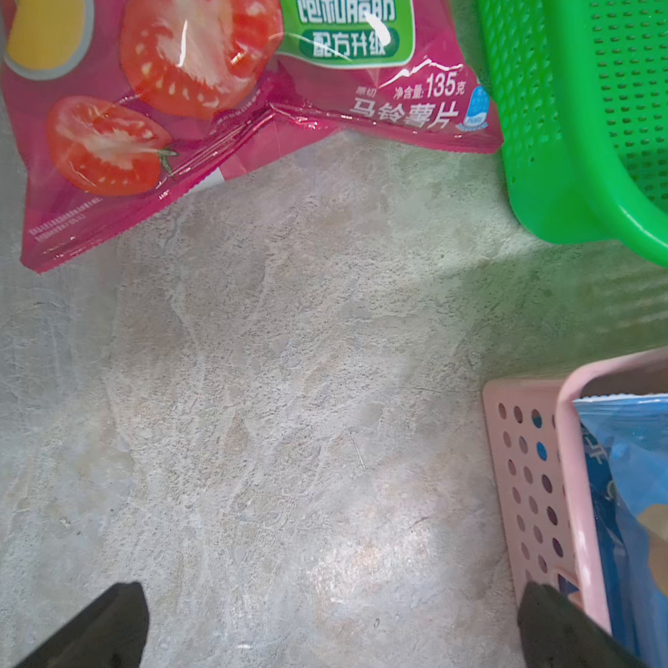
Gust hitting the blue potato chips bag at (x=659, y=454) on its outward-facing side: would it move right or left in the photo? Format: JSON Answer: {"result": "left"}
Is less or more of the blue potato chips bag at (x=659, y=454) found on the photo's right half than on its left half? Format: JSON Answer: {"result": "more"}
